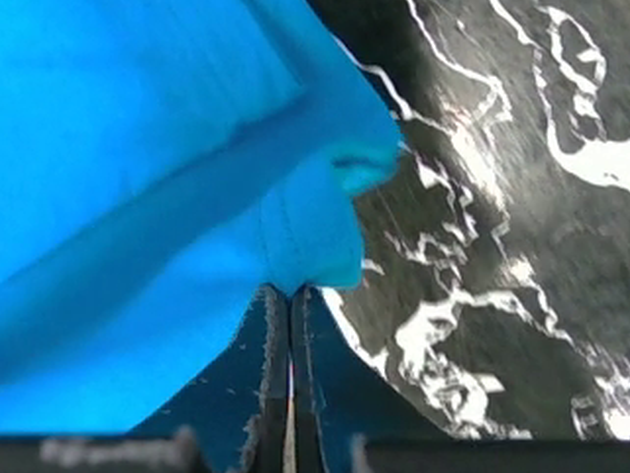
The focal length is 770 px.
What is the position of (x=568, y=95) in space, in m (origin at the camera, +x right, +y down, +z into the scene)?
(0.075, -0.042, 0.228)

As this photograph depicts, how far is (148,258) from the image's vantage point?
249mm

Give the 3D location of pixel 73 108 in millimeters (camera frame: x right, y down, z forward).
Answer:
(-75, -40, 235)

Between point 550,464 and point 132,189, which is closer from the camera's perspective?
point 550,464

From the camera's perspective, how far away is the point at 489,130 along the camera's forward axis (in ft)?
0.77

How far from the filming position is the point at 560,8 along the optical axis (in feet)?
0.71

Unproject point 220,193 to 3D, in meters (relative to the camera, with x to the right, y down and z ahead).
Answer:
(-0.030, -0.014, 0.241)

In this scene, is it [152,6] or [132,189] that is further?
[132,189]

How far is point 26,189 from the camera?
0.807ft

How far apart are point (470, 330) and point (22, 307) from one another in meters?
0.15

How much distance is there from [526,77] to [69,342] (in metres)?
0.17

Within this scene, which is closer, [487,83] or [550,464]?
[550,464]

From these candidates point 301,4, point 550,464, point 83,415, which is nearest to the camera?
point 550,464

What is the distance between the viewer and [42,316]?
26.3 centimetres

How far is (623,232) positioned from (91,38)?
6.91 inches

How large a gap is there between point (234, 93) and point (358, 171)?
0.04m

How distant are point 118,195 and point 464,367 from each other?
0.13m

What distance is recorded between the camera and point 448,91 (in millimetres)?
229

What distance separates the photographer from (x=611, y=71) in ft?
0.74

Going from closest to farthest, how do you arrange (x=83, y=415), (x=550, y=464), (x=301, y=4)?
(x=550, y=464) → (x=301, y=4) → (x=83, y=415)

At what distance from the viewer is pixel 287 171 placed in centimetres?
23.5

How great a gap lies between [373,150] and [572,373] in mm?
108

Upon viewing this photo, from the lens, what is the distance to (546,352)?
10.45 inches
